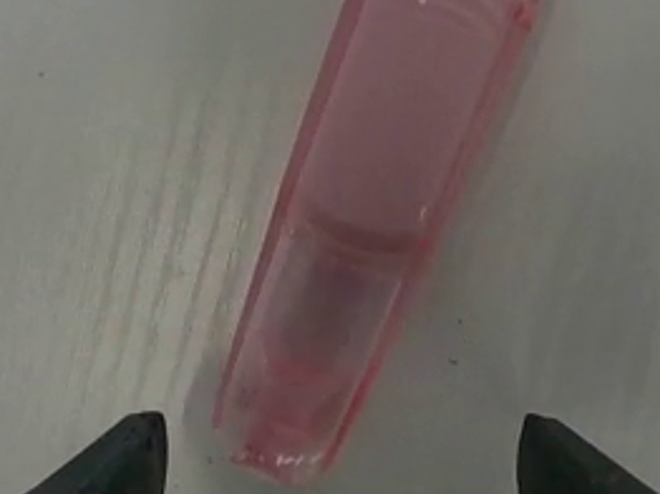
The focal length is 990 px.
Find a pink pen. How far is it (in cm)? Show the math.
Pixel: (434, 23)
Endpoints: (325, 55), (492, 119)
Span in pixels = sqrt((492 - 325)^2 + (119 - 55)^2) = 179 px
Physical span ≈ 2.6 cm
Distance from the camera = focal length * physical span / span in pixels = 990 * 2.6 / 179 = 14.4 cm
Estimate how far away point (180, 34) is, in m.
0.152
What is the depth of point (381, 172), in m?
0.144
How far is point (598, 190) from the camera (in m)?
0.149
